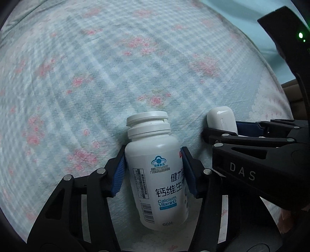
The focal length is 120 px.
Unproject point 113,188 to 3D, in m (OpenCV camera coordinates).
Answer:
(-0.026, 0.044, 0.065)

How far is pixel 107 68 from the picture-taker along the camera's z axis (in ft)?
0.406

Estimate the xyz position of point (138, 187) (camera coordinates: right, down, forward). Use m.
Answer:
(-0.012, 0.051, 0.079)

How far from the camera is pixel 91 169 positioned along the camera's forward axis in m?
0.100

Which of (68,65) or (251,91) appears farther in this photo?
(251,91)

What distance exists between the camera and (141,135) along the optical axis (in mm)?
85

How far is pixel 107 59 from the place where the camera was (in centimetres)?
12.6

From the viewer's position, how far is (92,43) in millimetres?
127

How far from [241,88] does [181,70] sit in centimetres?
12.5

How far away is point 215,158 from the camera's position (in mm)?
70

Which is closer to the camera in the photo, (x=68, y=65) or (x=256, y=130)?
(x=256, y=130)

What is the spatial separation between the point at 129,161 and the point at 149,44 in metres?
0.151

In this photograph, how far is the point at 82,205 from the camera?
0.297 feet

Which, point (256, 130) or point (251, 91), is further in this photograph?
point (251, 91)

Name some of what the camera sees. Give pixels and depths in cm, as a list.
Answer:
- white calcium vitamin bottle [157, 174]: 7.6 cm
- checked floral bedspread [96, 68]: 12.1 cm

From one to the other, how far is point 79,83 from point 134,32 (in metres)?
0.114

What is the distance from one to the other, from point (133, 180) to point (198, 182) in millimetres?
48

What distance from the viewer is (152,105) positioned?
126 mm
